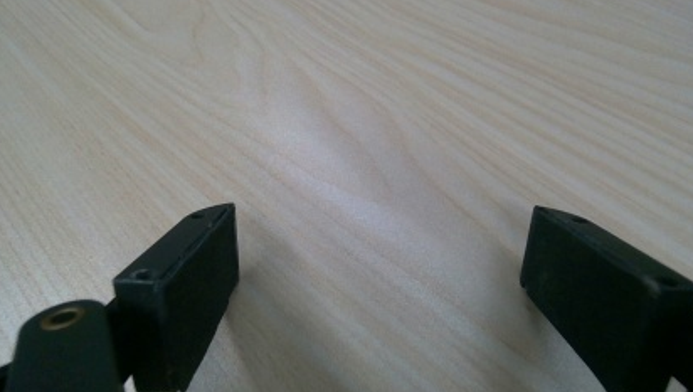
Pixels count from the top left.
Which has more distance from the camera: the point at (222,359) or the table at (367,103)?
The table at (367,103) is deeper.

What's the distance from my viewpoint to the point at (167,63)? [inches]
5.7 inches or so.

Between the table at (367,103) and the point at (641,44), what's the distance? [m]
approx 0.117 metres

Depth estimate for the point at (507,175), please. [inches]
It's roughly 4.7 inches from the lens.

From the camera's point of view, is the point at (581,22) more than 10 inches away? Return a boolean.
False

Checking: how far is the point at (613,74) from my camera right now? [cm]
Maybe 14.0 centimetres.

